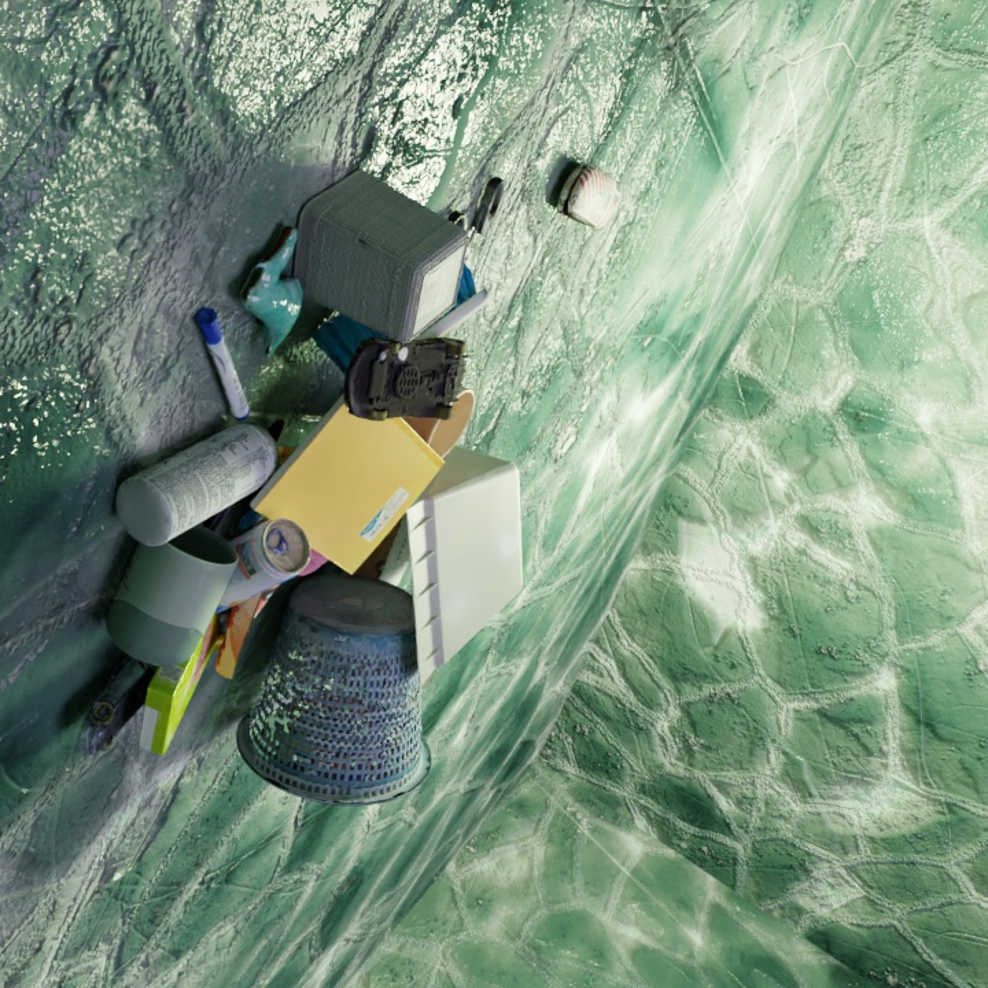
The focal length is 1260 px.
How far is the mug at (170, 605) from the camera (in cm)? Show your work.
Opposite edges: (199, 526), (138, 661)
Real size parallel to the image plane: about 12.6 cm
Size in pixels = sqrt((199 - 138)^2 + (661 - 526)^2) = 148 px
Depth = focal length * real size / size in pixels = 1260 * 12.6 / 148 = 107.3 cm
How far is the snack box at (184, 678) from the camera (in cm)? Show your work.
Opposite edges: (212, 616), (149, 750)
Real size parallel to the image plane: about 13.6 cm
Size in pixels = sqrt((212 - 149)^2 + (750 - 616)^2) = 148 px
Depth = focal length * real size / size in pixels = 1260 * 13.6 / 148 = 115.8 cm
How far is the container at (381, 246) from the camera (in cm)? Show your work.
Opposite edges: (298, 215), (456, 291)
Real size parallel to the image plane: about 14.3 cm
Size in pixels = sqrt((456 - 298)^2 + (291 - 215)^2) = 175 px
Depth = focal length * real size / size in pixels = 1260 * 14.3 / 175 = 103.0 cm
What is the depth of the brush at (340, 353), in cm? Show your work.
Opposite edges: (239, 530), (487, 290)
Real size parallel to the image plane: about 30.6 cm
Size in pixels = sqrt((487 - 239)^2 + (530 - 290)^2) = 345 px
Depth = focal length * real size / size in pixels = 1260 * 30.6 / 345 = 111.8 cm
